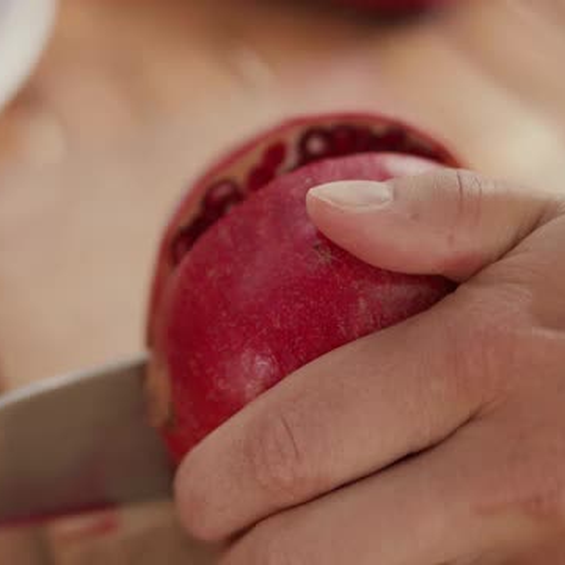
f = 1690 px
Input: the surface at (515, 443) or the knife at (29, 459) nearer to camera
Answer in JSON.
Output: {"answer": "surface at (515, 443)"}
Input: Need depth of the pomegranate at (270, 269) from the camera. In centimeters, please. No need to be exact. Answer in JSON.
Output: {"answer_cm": 35}
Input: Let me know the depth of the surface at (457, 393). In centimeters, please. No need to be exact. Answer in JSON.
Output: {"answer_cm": 33}
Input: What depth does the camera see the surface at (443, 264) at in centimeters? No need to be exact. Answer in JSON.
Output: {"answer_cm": 34}
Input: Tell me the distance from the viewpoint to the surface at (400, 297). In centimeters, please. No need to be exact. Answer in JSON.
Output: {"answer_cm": 35}
